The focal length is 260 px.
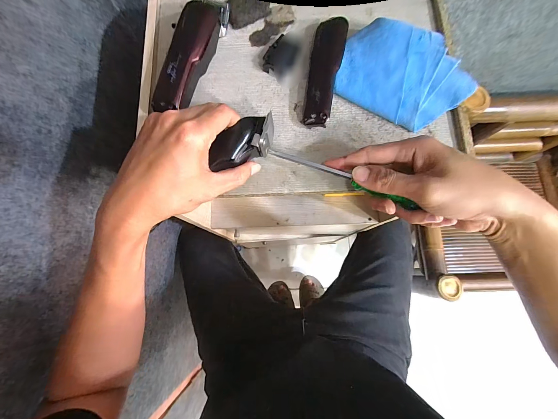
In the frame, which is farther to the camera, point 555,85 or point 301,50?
point 555,85

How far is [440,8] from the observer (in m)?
0.335

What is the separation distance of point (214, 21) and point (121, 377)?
437mm

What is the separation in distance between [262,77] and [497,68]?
1.849 feet

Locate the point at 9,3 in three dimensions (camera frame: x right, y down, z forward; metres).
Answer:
(-0.319, -0.245, 0.307)

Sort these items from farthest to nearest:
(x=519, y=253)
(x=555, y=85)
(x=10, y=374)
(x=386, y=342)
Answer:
(x=555, y=85), (x=386, y=342), (x=10, y=374), (x=519, y=253)

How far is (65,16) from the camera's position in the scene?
389mm

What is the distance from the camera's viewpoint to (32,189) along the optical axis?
0.320 metres

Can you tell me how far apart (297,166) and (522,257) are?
0.236 meters

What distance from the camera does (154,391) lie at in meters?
0.591

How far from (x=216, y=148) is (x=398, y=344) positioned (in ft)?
1.763

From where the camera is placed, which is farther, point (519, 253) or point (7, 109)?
point (7, 109)

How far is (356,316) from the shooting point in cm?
54.9

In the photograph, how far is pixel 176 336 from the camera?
27.96 inches

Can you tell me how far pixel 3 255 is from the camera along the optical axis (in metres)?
0.287

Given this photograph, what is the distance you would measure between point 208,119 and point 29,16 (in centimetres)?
32.3

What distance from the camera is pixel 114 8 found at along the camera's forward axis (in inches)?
16.70

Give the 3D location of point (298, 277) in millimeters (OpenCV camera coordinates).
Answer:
(87, 303, 1154)

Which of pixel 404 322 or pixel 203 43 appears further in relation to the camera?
pixel 404 322

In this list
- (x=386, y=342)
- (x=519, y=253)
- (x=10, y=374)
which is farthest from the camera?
(x=386, y=342)

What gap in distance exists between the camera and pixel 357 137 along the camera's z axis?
1.043 ft

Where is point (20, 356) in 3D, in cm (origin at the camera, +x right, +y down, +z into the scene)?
(-29.8, 17.0, 29.9)

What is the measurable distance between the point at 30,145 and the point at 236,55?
11.08 inches
